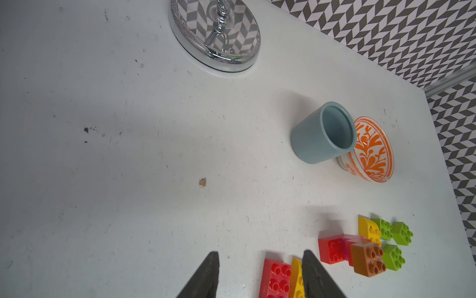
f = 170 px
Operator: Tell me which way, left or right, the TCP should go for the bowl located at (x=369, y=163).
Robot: right
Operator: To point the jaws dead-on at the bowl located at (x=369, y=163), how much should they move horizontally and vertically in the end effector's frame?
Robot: 23.6 centimetres right, 6.8 centimetres down
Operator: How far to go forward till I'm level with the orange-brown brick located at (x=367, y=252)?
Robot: 7.7 centimetres
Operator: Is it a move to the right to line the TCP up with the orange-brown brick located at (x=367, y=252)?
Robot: yes
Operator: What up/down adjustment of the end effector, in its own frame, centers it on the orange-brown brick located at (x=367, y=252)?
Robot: 10.4 centimetres down
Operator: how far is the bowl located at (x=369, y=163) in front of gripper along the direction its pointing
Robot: 23.9 centimetres
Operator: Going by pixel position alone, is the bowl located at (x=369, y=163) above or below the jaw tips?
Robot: above
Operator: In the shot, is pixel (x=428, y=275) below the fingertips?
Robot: yes
